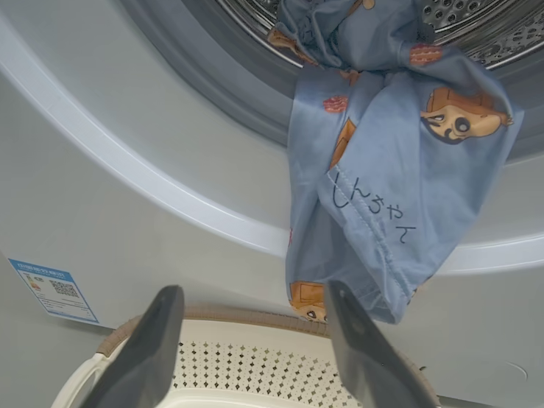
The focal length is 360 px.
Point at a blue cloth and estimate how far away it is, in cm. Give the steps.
Position in the image: (385, 183)
Edge pixels: (287, 152), (516, 135)
Size in the image = sqrt((516 - 287)**2 + (152 - 135)**2) = 230 px
Physical size ~ 12.7 cm
Distance = focal length * physical size / size in the image = 360 * 12.7 / 230 = 19.9 cm
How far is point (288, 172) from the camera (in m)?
0.235
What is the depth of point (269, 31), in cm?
27.4
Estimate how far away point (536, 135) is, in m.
0.194
